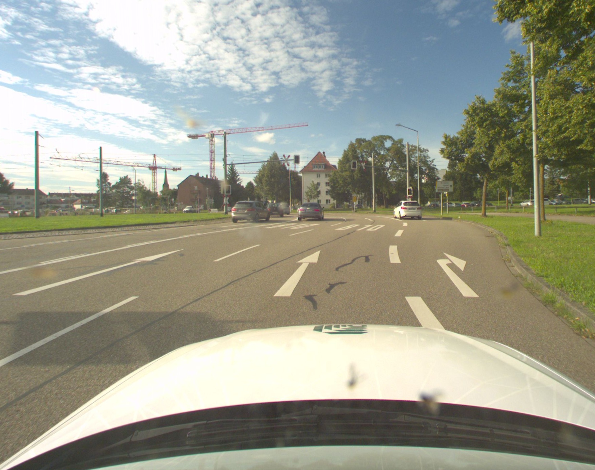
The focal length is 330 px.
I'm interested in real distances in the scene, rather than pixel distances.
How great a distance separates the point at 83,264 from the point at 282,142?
91.4 ft

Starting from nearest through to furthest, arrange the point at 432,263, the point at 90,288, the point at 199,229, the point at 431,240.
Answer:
the point at 90,288 → the point at 432,263 → the point at 431,240 → the point at 199,229

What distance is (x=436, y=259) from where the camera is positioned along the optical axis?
8196mm

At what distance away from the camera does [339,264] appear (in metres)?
7.95

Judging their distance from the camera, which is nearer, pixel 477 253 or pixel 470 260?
pixel 470 260

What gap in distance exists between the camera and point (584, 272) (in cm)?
555

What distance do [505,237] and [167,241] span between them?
12.7m

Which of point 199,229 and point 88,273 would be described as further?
point 199,229

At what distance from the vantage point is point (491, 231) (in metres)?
14.3

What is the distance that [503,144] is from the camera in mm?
14402

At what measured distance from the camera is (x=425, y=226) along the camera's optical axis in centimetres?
1842

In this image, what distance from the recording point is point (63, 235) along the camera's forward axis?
1621cm

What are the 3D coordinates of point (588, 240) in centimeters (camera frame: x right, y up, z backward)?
(971, -22, -992)

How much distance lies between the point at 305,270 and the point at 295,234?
7805 millimetres

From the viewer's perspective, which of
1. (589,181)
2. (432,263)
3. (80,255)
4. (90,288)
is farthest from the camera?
(589,181)

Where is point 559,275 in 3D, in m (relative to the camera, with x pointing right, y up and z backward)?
(4.82, -0.74, -5.58)

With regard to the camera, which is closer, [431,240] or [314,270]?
[314,270]

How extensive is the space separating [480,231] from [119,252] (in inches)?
575

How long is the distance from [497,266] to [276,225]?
15.2m

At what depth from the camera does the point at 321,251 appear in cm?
997

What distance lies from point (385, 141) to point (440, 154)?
32.1 m

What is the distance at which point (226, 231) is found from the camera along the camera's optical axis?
56.5 ft

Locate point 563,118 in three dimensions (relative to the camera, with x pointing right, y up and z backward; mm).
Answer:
(8219, 3526, -8918)
